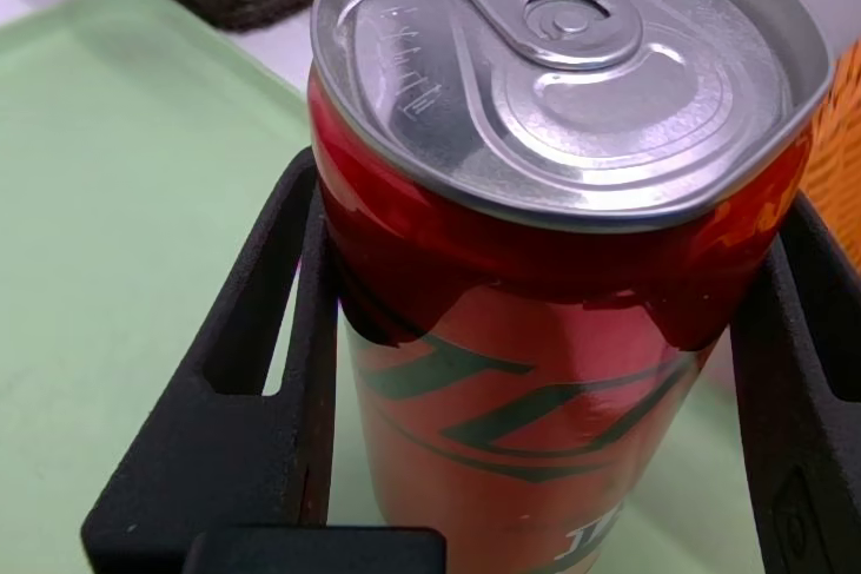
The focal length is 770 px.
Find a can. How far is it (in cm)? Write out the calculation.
Pixel: (574, 68)
Endpoints: (312, 130), (720, 334)
Span in pixels = sqrt((720 - 312)^2 + (334 - 130)^2) = 456 px
Real span ≈ 5.9 cm
Depth = focal length * real span / span in pixels = 770 * 5.9 / 456 = 10.0 cm
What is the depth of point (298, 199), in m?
0.114
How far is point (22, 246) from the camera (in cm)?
26.8
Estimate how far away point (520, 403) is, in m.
0.101
